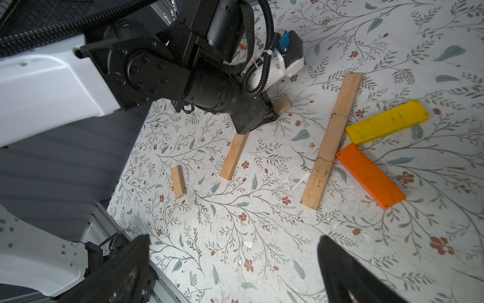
> If the arm reached for the image centre instead of the yellow block at pixel <387, 121>, which way would it need to shift to reach the yellow block at pixel <387, 121>, right or left? Format: JSON
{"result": "right"}
> If the gripper shifted slightly left, as seen from its camera, would its distance to the orange block at pixel <371, 175> become smaller or larger? Format: JSON
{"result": "larger"}
